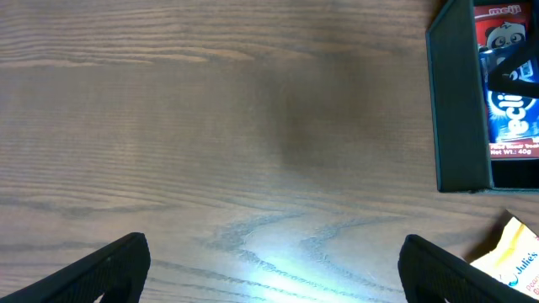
tool tip to the yellow packet near (509, 263), in tool frame
Measure in inches.

8.6 in to the right, then 5.1 in down, then 4.2 in forward

